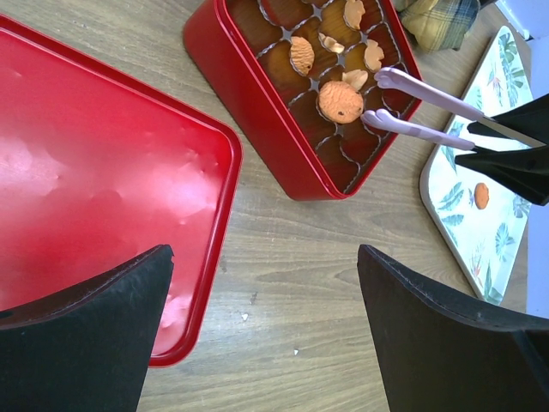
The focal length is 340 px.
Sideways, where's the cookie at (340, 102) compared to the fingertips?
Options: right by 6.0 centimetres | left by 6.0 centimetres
right by 6.0 centimetres

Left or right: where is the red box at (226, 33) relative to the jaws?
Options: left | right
left

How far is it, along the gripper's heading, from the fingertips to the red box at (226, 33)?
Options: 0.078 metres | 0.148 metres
0.148 metres

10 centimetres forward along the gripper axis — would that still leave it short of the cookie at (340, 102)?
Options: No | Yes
Yes

